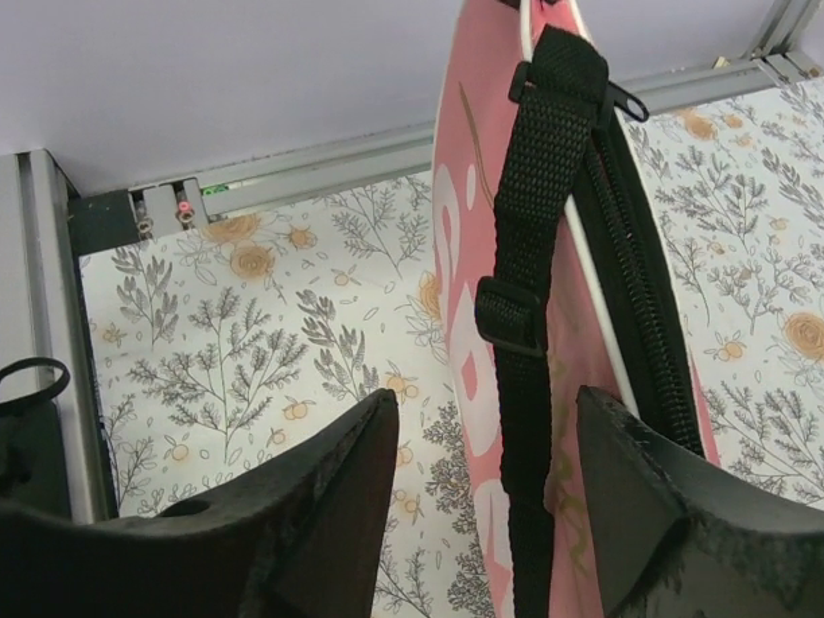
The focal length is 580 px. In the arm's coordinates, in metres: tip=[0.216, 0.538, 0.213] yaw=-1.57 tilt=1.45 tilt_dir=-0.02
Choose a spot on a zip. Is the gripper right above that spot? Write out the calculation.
Zip: at (611, 201)
Going straight down, the gripper lands at: (449, 561)
Offset right in the picture ≈ 0.027 m
Offset up in the picture ≈ 0.039 m
Picture right, in the arm's axes = (cos(yaw), sin(yaw)) = (cos(-1.57), sin(-1.57)) = (0.001, -1.000)
Picture up, in the arm's axes = (-sin(yaw), cos(yaw)) = (1.000, 0.001)
Move = offset right × picture right + offset up × picture up = 0.027 × (0.001, -1.000) + 0.039 × (1.000, 0.001) = (0.039, -0.027) m
New position = tip + move = (0.216, 0.538) + (0.039, -0.027) = (0.255, 0.511) m
Distance to move = √(0.039² + (-0.027)²) = 0.047 m
Lined up (within 0.02 m)? 0.047 ≥ 0.02, so no
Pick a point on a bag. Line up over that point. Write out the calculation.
Bag: at (556, 295)
Going straight down, the gripper lands at: (449, 561)
Offset right in the picture ≈ 0.018 m
Offset up in the picture ≈ 0.028 m
Picture right, in the arm's axes = (cos(yaw), sin(yaw)) = (cos(-1.57), sin(-1.57)) = (0.001, -1.000)
Picture up, in the arm's axes = (-sin(yaw), cos(yaw)) = (1.000, 0.001)
Move = offset right × picture right + offset up × picture up = 0.018 × (0.001, -1.000) + 0.028 × (1.000, 0.001) = (0.028, -0.018) m
New position = tip + move = (0.216, 0.538) + (0.028, -0.018) = (0.244, 0.520) m
Distance to move = √(0.028² + (-0.018)²) = 0.033 m
Lined up to begin with (within 0.02 m)? 0.033 ≥ 0.02, so no
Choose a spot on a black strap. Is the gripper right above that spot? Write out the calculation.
Black strap: at (560, 81)
Going straight down, the gripper lands at: (449, 561)
Offset right in the picture ≈ 0.014 m
Offset up in the picture ≈ 0.065 m
Picture right, in the arm's axes = (cos(yaw), sin(yaw)) = (cos(-1.57), sin(-1.57)) = (0.001, -1.000)
Picture up, in the arm's axes = (-sin(yaw), cos(yaw)) = (1.000, 0.001)
Move = offset right × picture right + offset up × picture up = 0.014 × (0.001, -1.000) + 0.065 × (1.000, 0.001) = (0.065, -0.014) m
New position = tip + move = (0.216, 0.538) + (0.065, -0.014) = (0.281, 0.524) m
Distance to move = √(0.065² + (-0.014)²) = 0.066 m
Lined up (within 0.02 m)? 0.066 ≥ 0.02, so no
